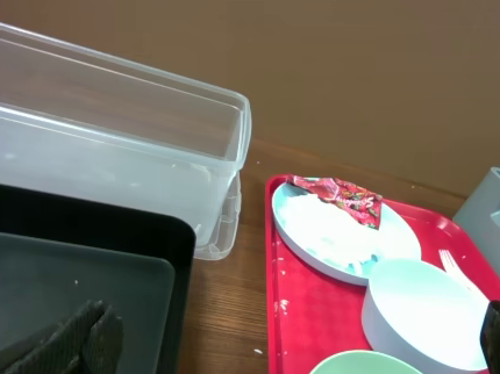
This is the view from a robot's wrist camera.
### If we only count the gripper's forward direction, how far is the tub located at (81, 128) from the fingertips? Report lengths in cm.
19.0

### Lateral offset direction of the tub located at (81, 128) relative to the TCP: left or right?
left

